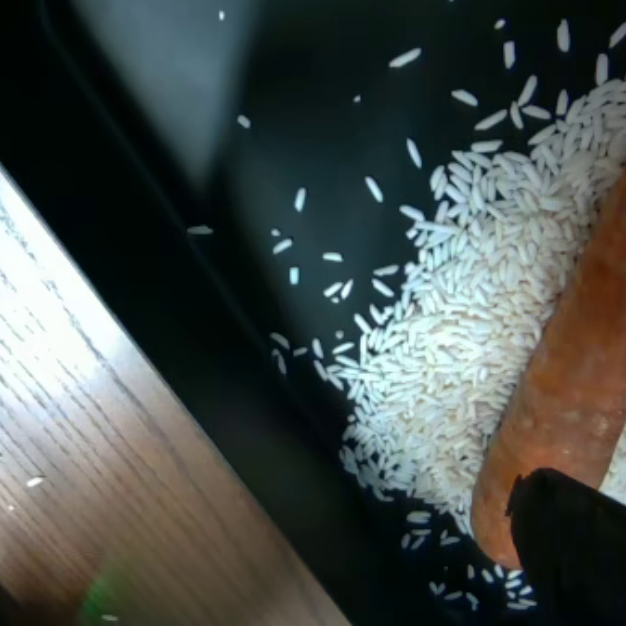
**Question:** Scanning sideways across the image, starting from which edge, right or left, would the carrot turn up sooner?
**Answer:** right

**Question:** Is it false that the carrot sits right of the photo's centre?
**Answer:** no

